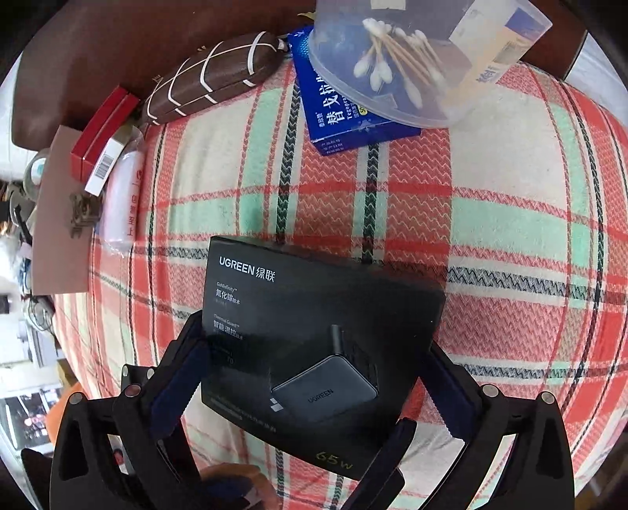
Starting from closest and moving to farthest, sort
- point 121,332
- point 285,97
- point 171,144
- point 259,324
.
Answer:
point 259,324
point 285,97
point 171,144
point 121,332

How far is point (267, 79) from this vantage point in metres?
0.118

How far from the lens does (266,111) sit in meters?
0.116

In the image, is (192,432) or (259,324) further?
(192,432)

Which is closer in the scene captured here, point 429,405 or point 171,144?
point 429,405

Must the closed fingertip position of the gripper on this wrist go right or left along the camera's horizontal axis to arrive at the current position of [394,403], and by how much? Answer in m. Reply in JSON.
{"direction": "right", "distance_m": 0.028}

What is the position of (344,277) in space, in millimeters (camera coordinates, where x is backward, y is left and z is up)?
(-78, -10, -3)

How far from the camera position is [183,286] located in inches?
5.63

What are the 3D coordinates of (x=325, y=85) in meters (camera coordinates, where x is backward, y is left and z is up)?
(-0.091, -0.006, 0.086)

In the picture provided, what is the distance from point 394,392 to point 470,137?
0.366ft

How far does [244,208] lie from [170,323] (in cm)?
10.4

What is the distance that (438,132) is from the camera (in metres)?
0.087

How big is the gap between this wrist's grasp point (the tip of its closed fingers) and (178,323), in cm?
9.7

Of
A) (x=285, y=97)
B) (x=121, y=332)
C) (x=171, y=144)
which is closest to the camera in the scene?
(x=285, y=97)

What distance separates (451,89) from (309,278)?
0.104 metres

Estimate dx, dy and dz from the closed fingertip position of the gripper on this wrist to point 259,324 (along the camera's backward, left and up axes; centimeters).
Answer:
(4.1, 2.1, 1.5)

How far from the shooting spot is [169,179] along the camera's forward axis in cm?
14.8

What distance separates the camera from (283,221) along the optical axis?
11.5 centimetres

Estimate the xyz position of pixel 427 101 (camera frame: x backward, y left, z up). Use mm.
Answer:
(-76, -49, 71)

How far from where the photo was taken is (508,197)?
77 millimetres

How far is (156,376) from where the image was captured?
6.5 centimetres

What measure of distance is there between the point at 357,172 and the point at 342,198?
14mm

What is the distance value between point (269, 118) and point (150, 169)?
0.121 meters

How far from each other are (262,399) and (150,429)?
5.2 centimetres

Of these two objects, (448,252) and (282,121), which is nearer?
(448,252)

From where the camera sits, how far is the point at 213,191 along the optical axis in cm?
13.0

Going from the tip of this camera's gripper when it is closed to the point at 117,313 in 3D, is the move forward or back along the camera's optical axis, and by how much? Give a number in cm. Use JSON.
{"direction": "forward", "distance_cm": 6.4}
